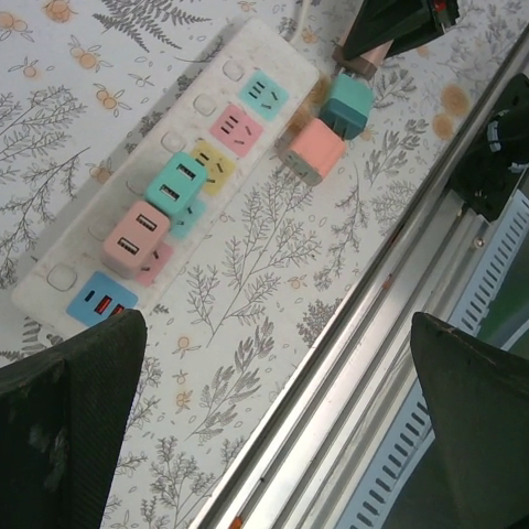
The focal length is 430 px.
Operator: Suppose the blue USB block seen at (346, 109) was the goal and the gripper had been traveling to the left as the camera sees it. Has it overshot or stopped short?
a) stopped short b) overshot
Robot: b
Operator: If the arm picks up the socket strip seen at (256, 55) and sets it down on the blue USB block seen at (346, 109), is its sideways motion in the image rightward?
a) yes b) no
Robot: a
